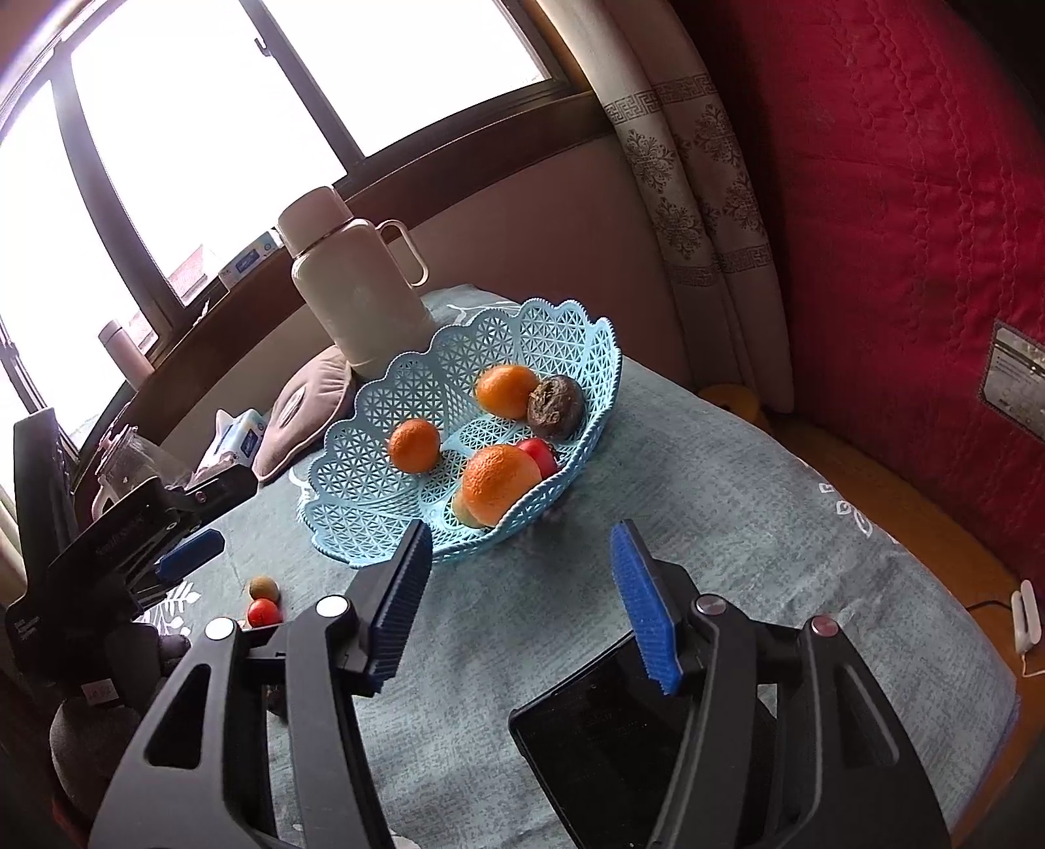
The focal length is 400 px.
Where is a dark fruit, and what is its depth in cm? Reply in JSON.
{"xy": [556, 402], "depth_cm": 23.2}
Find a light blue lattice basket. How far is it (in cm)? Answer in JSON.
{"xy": [364, 505], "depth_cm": 25.6}
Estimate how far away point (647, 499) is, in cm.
18.2
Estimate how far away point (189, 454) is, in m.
0.630
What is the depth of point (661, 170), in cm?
65.3
